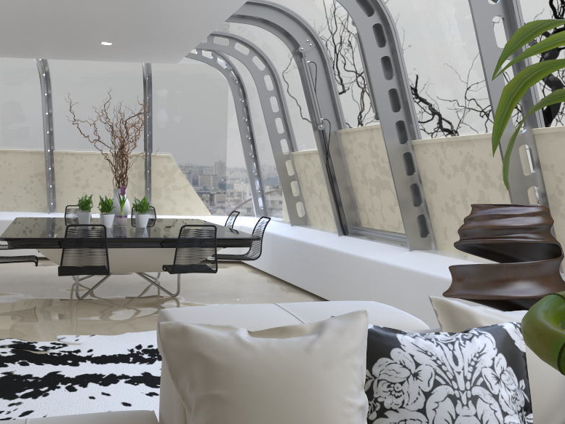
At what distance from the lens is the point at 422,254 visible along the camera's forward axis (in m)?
5.77

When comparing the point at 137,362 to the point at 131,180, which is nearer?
the point at 137,362

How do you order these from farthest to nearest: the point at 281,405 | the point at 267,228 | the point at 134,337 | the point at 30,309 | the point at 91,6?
1. the point at 267,228
2. the point at 30,309
3. the point at 91,6
4. the point at 134,337
5. the point at 281,405

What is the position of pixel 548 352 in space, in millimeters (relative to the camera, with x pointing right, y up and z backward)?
(134, -71, -333)

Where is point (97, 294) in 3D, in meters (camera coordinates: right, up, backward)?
(-2.10, -0.93, -7.26)

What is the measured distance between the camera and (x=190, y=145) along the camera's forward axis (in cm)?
1034

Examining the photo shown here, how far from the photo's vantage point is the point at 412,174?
19.5 ft

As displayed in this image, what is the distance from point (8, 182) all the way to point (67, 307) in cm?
455

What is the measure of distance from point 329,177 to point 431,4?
8.57ft

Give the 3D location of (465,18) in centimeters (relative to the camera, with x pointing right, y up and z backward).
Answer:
(137, 145, -484)

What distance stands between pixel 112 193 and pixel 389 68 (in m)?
5.95

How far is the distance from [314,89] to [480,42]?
9.86ft

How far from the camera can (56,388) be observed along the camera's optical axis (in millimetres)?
3974

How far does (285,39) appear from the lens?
708 cm

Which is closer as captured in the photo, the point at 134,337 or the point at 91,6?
the point at 134,337

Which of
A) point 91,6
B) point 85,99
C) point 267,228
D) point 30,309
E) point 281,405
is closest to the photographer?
point 281,405

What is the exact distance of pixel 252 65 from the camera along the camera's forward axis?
855 cm

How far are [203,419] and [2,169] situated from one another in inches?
376

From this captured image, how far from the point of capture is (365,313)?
189 cm

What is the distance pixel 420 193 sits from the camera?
5985 mm

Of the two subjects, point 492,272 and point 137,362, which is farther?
point 137,362

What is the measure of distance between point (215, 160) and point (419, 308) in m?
5.81

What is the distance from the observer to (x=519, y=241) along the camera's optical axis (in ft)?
11.3
